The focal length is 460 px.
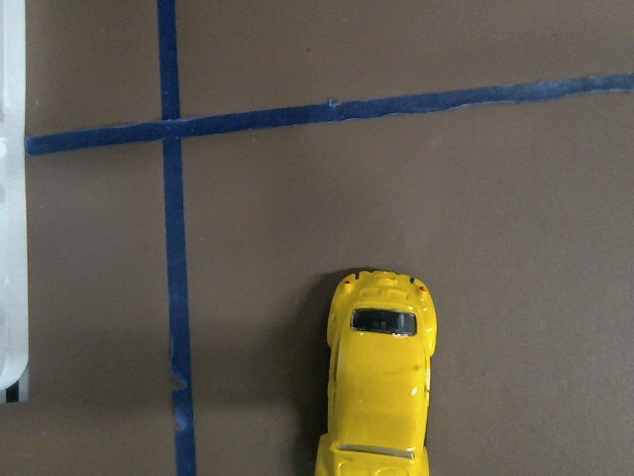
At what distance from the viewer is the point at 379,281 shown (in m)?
0.199

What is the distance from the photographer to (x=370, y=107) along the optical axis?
0.227m

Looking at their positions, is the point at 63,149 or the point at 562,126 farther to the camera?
the point at 63,149

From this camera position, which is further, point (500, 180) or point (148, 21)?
point (148, 21)

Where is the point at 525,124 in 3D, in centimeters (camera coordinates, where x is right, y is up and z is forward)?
(9.9, 5.3, 21.8)

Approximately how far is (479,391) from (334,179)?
0.119 meters

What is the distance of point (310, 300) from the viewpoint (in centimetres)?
22.1

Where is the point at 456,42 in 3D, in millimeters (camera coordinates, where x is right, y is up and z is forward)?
(68, 96, 226)

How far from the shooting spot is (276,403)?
0.713ft

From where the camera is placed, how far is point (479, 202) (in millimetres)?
217

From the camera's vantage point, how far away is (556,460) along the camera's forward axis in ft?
0.666

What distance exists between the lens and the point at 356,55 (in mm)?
230

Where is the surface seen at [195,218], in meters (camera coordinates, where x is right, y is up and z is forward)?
(-0.062, 0.009, 0.230)

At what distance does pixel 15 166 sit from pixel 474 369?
0.824 feet

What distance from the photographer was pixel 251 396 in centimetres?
21.9

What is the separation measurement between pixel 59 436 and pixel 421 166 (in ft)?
0.730

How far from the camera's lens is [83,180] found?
0.238 m

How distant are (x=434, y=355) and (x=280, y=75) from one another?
0.513 ft

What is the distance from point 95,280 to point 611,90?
0.880ft
